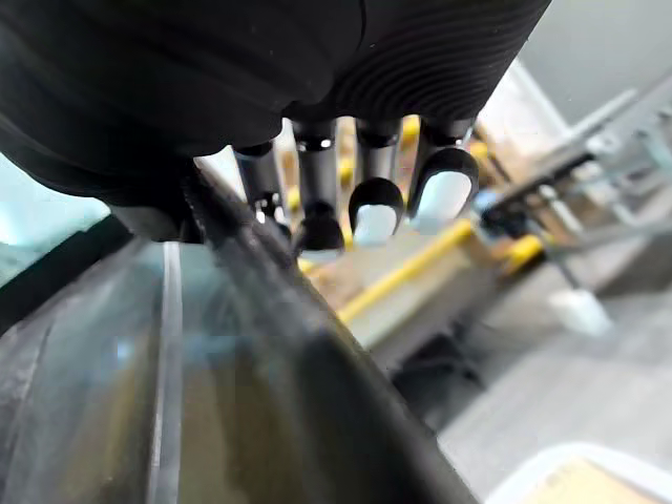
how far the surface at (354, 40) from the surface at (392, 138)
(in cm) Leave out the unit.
6.4

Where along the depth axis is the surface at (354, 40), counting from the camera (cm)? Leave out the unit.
5.7

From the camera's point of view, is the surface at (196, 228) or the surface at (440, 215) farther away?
surface at (440, 215)

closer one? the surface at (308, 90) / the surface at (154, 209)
surface at (308, 90)

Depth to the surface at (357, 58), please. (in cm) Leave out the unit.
6.5

